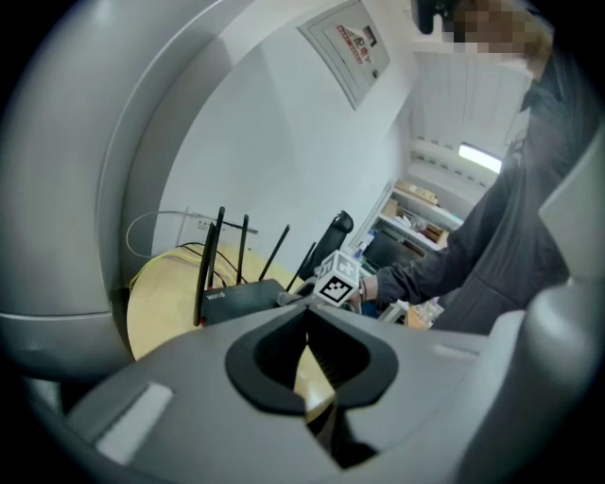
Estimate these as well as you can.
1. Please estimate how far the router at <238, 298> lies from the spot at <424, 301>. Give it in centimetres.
42.3cm
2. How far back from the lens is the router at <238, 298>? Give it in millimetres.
297mm
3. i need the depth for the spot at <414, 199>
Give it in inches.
52.3in
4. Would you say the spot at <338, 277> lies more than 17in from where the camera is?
no
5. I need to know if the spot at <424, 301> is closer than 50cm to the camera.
yes
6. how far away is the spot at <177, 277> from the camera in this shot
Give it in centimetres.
27.6cm
